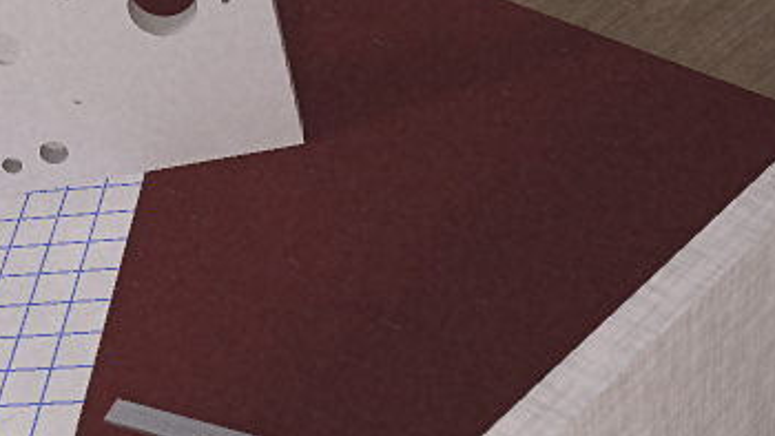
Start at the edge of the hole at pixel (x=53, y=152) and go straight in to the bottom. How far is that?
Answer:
Approx. 1.5 cm
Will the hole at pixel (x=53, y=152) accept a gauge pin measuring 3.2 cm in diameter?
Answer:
No
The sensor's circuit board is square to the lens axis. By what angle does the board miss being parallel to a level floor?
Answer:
Approx. 49 degrees
